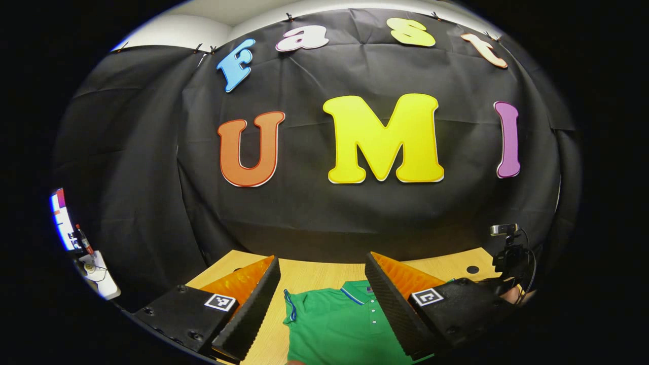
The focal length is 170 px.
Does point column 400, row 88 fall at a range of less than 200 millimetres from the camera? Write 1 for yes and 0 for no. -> 0
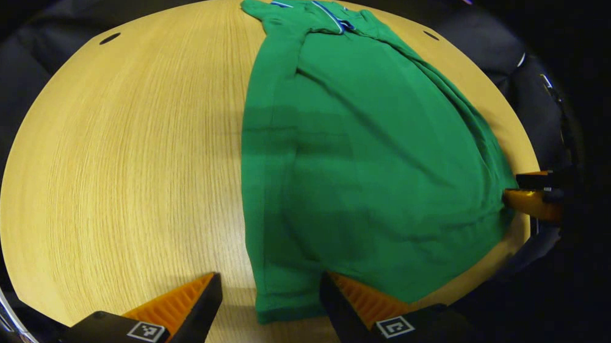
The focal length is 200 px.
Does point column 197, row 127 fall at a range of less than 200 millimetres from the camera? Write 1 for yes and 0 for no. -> 1
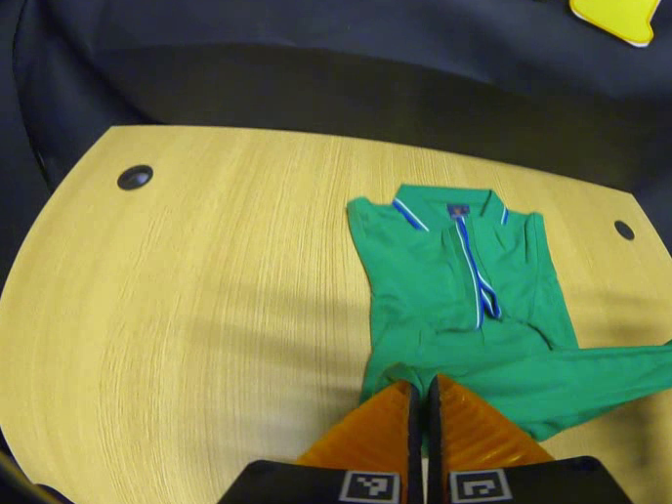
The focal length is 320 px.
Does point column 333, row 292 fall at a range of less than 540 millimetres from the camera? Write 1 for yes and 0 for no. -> 1
